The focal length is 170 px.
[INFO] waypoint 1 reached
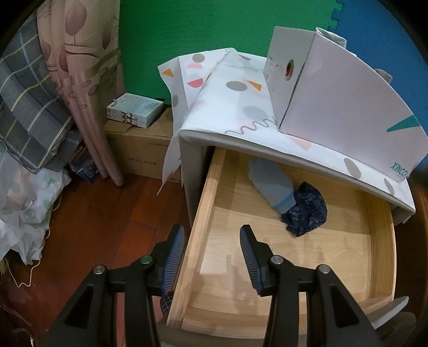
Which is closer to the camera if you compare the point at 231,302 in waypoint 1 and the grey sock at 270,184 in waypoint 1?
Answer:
Closer: the point at 231,302 in waypoint 1
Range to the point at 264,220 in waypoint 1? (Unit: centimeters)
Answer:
Its depth is about 26cm.
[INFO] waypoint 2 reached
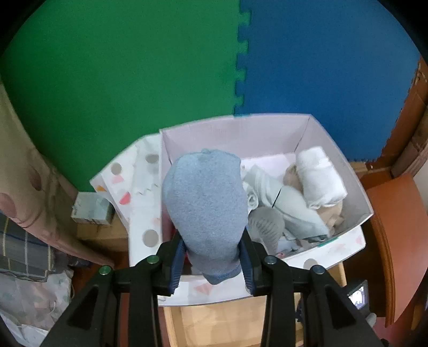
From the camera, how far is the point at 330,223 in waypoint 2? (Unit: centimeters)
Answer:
Somewhere near 22cm.
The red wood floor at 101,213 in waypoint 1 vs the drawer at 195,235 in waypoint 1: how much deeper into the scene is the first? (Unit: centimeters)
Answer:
I'd say 39cm.
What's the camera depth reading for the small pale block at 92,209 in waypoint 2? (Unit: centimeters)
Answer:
Its depth is about 51cm.
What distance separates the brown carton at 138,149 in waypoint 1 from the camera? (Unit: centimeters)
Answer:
Looks like 51cm.
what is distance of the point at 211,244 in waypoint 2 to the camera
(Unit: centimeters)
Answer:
Depth: 9cm.
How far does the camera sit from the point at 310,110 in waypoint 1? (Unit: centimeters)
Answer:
That's 13cm.
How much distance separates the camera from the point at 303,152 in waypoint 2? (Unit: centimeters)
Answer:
Maybe 23cm.
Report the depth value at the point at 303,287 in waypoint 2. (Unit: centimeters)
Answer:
Its depth is about 6cm.
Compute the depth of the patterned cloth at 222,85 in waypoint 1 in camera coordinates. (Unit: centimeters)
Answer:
The depth is 21cm.
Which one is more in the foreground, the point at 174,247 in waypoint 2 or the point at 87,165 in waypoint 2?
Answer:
That's the point at 174,247 in waypoint 2.
